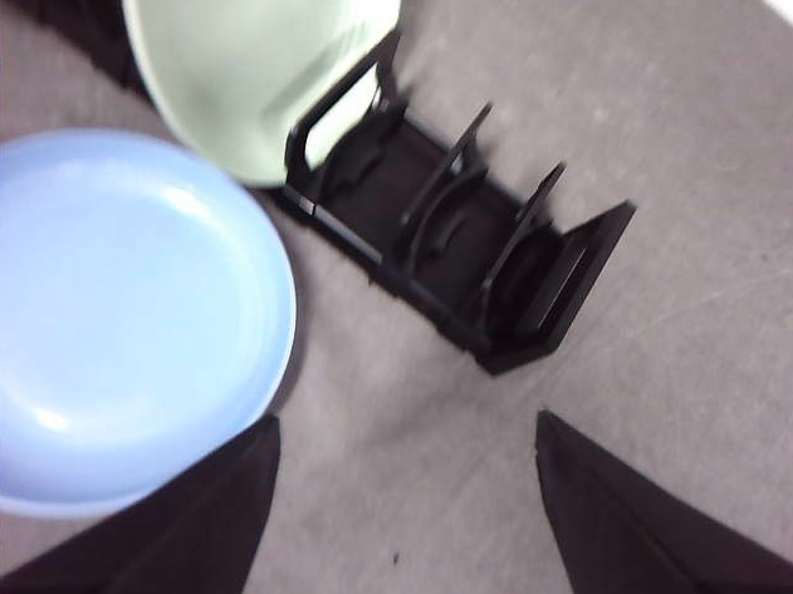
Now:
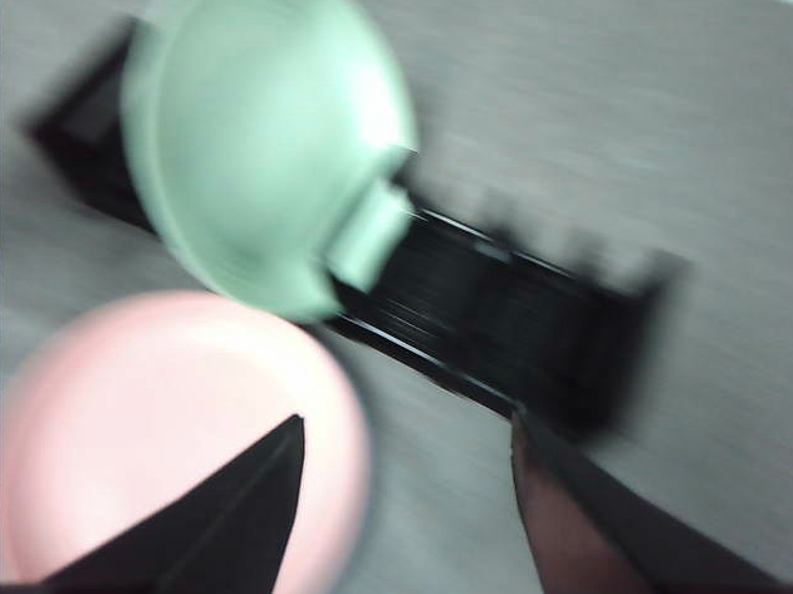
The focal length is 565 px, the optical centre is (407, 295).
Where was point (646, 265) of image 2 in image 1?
[585, 209]
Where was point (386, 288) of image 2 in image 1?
[336, 171]
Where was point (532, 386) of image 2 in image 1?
[462, 297]
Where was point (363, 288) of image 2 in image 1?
[312, 165]
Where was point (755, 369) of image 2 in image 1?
[652, 324]
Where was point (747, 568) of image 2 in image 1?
on the gripper
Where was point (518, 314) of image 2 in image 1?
[461, 228]
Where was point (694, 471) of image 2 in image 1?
[583, 401]
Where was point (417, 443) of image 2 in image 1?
[340, 331]
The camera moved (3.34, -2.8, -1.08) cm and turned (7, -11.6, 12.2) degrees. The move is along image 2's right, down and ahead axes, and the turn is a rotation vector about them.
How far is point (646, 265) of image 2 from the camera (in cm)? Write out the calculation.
Match in image 1: (585, 209)
Lens distortion: small
With the camera's turn undone = (585, 209) rotated by (-7, 11.6, -12.2) degrees = (699, 223)
Parallax in x = 699 - 646 = 53 px
Pixels from centre = 699 - 407 = 292 px
Depth = (focal length · move right - pixels from centre · move ahead) / parallax = (565 · 3.34 - 292 · (-1.08)) / 53 = (1887.1 - (-315.36)) / 53 = 2202.46 / 53 = 41.6 cm
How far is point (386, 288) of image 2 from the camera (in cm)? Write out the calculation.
Match in image 1: (336, 171)
Lens distortion: small
With the camera's turn undone = (336, 171) rotated by (-7, 11.6, -12.2) degrees = (434, 248)
Parallax in x = 434 - 386 = 48 px
Pixels from centre = 434 - 407 = 27 px
Depth = (focal length · move right - pixels from centre · move ahead) / parallax = (565 · 3.34 - 27 · (-1.08)) / 48 = (1887.1 - (-29.16)) / 48 = 1916.26 / 48 = 39.9 cm
